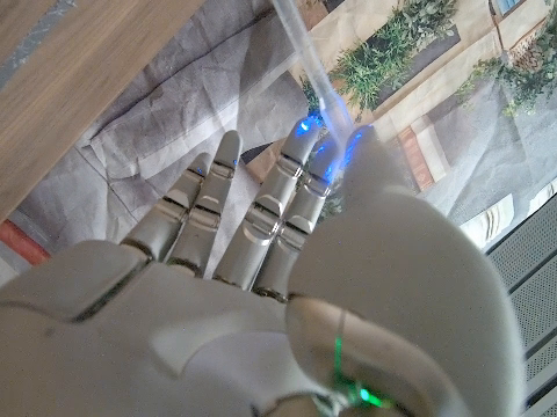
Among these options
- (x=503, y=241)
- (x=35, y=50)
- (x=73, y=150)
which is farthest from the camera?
(x=503, y=241)

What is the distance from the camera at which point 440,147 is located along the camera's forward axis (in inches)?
24.37

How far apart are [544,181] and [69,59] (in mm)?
965

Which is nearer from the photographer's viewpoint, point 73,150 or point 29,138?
point 29,138

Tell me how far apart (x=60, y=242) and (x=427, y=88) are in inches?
31.73

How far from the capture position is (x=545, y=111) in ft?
2.13

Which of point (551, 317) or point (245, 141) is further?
point (551, 317)

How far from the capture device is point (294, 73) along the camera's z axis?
496mm

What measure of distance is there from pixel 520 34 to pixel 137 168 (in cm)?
80.8

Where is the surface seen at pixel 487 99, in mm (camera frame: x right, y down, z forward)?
(433, -212, 613)

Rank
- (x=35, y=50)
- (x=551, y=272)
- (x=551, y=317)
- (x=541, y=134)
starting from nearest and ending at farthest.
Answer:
1. (x=35, y=50)
2. (x=541, y=134)
3. (x=551, y=317)
4. (x=551, y=272)

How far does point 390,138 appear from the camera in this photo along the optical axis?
0.58 meters

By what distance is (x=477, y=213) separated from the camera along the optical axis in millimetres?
685

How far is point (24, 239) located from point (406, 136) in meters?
0.81

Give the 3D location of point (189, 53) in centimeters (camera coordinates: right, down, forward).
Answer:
(-16.5, -26.1, 46.3)

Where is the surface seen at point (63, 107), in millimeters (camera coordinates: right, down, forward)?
(-285, -124, 310)

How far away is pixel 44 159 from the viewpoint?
37.7 centimetres

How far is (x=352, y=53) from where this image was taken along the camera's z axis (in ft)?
1.70

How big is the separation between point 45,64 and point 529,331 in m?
1.68

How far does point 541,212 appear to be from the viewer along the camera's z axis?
4.967 feet

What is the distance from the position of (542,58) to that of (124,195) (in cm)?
90.5

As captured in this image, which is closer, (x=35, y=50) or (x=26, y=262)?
(x=35, y=50)

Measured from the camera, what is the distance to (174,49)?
45.1cm
